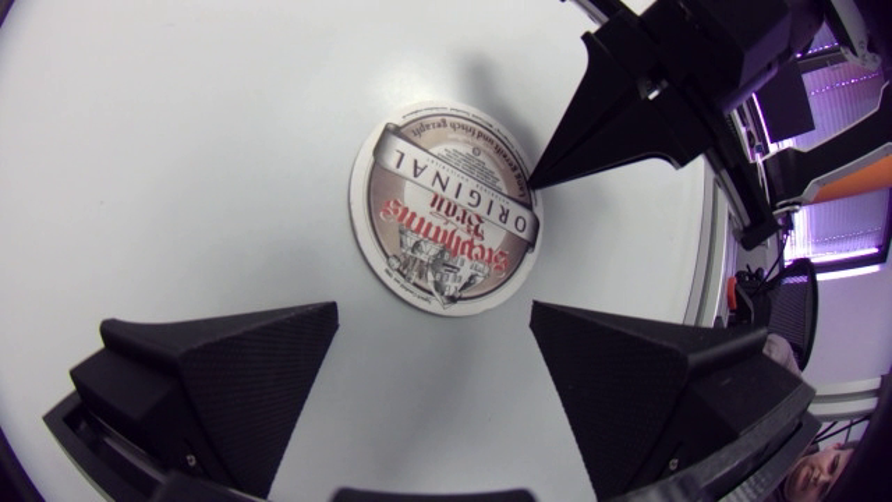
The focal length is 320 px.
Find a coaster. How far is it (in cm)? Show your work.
Position in the image: (445, 222)
Endpoints: (409, 107), (478, 312)
Size in the image = sqrt((478 - 409)**2 + (312 - 107)**2) = 216 px
True size ~ 10.0 cm
Depth = focal length * true size / size in the image = 320 * 10.0 / 216 = 14.8 cm
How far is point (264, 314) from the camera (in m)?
0.075
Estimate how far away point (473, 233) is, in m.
0.146
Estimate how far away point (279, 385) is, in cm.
7.0
